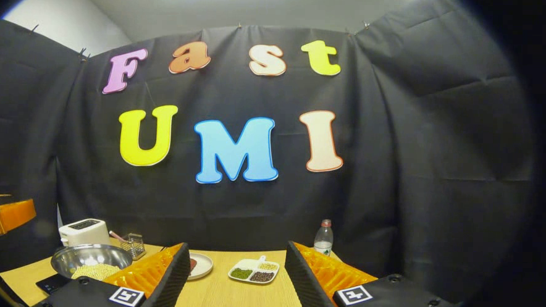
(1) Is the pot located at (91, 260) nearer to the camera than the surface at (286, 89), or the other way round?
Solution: The pot located at (91, 260) sits closer.
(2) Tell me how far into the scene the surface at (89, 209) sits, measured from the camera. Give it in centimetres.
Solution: The camera is 67.4 centimetres from the surface at (89, 209).
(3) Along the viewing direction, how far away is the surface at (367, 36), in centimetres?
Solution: 79.8 centimetres or so.
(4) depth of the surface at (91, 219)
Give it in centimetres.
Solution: Around 52.3 centimetres.
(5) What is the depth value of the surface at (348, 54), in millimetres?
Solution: Close to 944 millimetres.
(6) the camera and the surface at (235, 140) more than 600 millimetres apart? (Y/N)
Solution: Y
